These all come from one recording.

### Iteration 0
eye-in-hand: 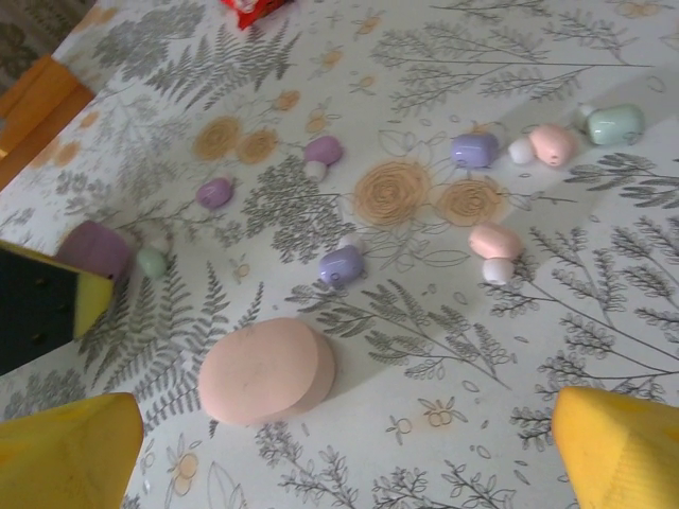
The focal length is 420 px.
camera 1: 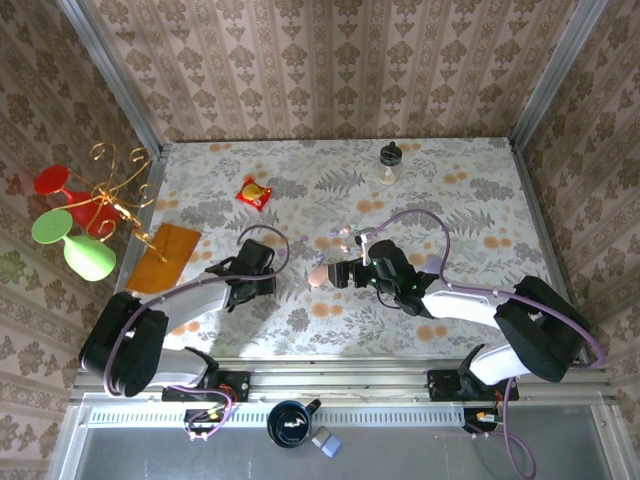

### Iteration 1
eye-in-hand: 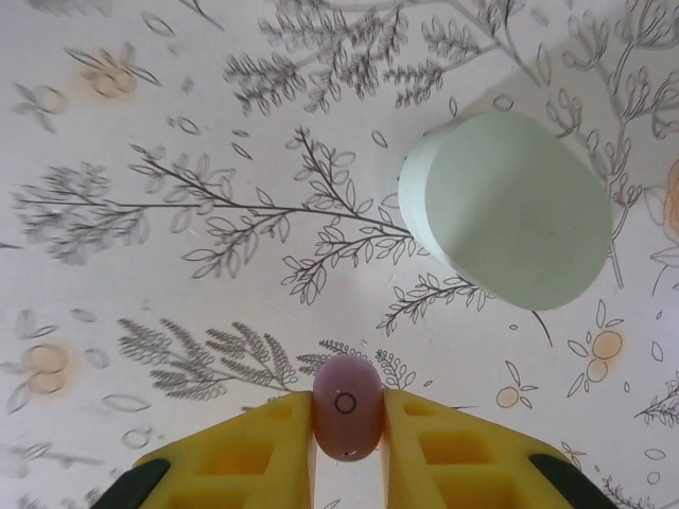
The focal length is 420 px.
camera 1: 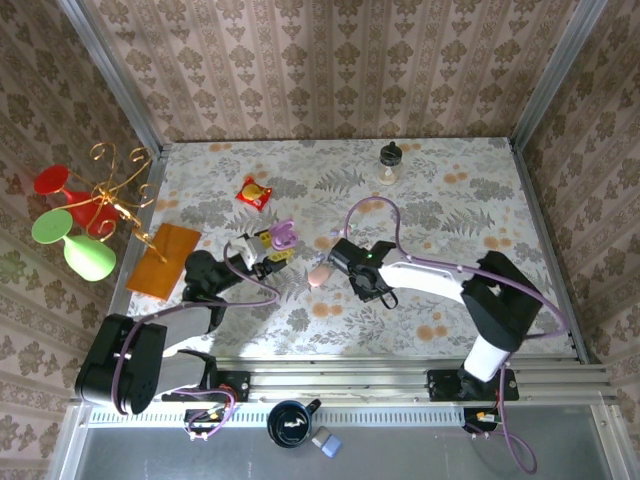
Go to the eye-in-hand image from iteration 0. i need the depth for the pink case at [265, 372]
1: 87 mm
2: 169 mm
2
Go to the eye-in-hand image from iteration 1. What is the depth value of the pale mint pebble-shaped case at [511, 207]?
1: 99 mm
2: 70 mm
1
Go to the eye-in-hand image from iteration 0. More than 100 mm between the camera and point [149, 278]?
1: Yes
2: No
1
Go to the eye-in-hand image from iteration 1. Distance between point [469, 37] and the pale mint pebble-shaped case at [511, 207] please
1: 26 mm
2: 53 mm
2
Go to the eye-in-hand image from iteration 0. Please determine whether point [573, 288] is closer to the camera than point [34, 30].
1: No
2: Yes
2
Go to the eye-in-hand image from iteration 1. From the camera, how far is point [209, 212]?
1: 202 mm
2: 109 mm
2
